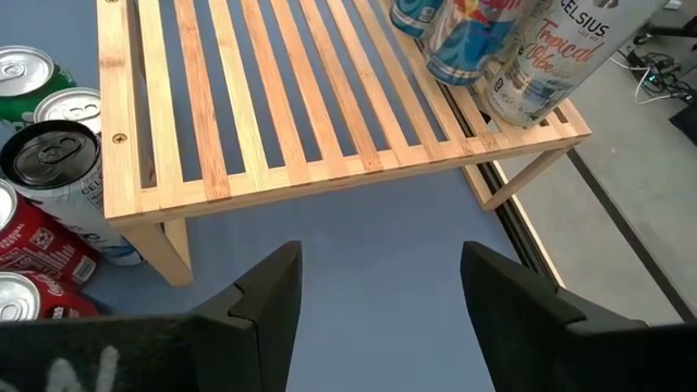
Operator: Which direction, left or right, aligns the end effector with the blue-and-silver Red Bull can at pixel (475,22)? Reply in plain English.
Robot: It's right for the blue-and-silver Red Bull can at pixel (475,22).
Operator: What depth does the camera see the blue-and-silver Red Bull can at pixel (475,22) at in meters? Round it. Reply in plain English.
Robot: 0.25m or so.
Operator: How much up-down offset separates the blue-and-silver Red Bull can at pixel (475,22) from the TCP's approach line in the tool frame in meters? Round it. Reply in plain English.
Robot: Looks like 0.09m up.
